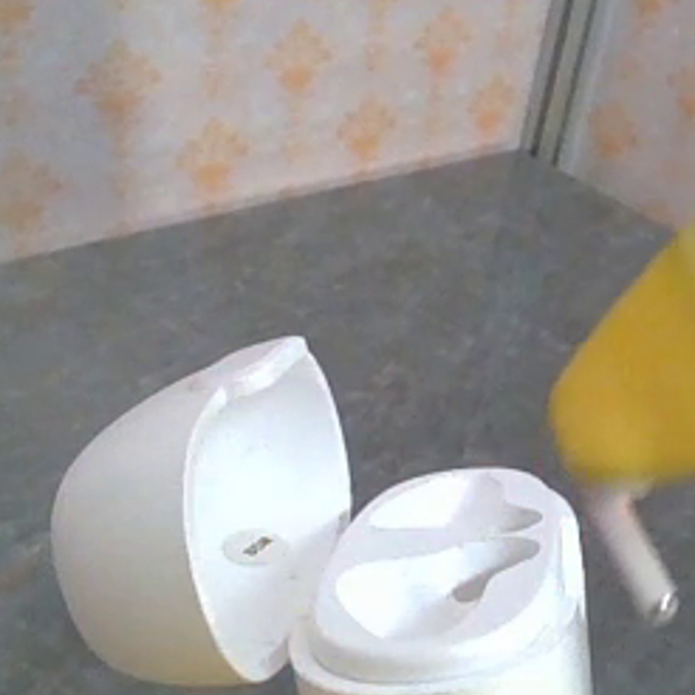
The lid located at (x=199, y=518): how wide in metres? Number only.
0.022

